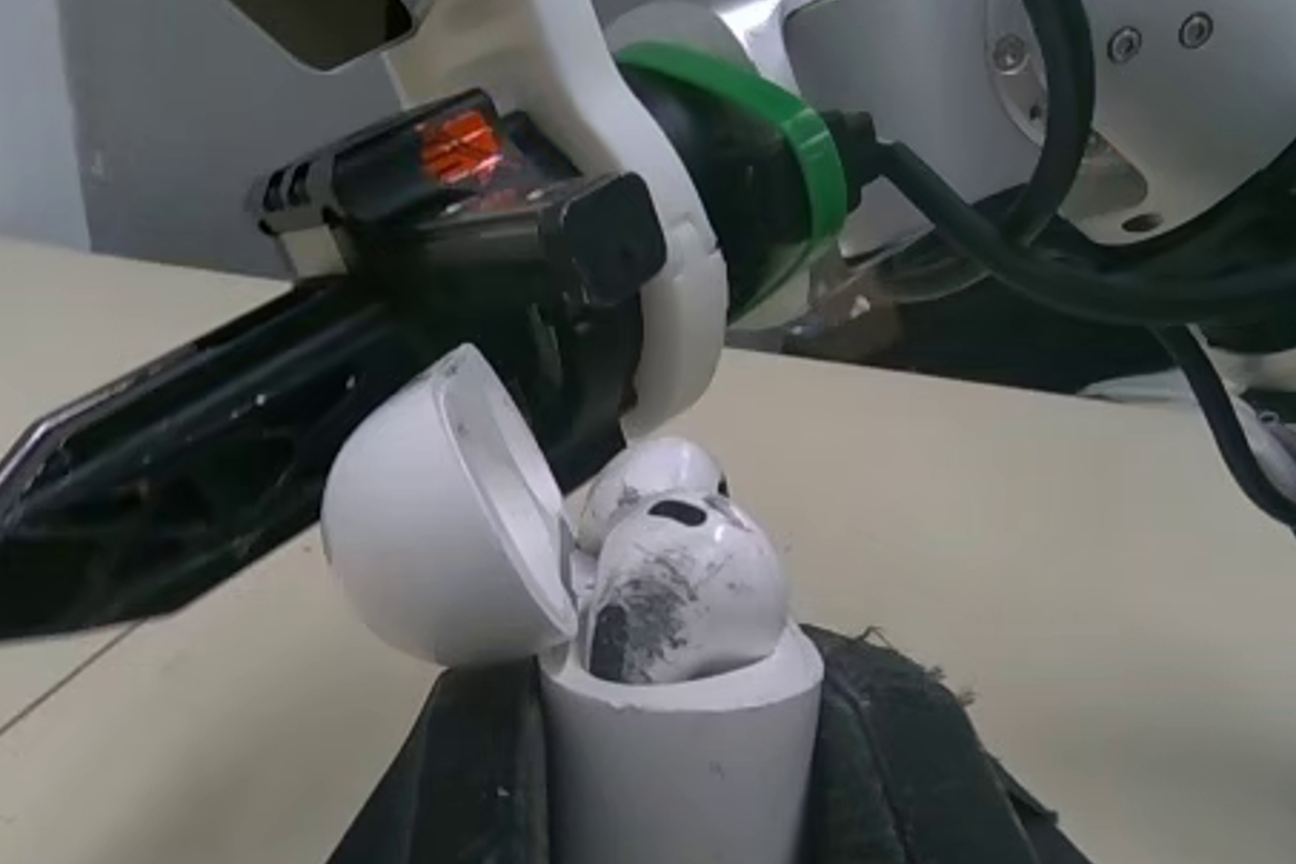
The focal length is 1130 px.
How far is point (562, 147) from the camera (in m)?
0.155
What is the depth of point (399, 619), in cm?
8.6
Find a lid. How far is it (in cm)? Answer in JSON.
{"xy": [447, 536], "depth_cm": 7.9}
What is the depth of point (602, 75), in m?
0.151
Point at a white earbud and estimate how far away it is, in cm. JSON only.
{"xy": [690, 593], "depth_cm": 7.7}
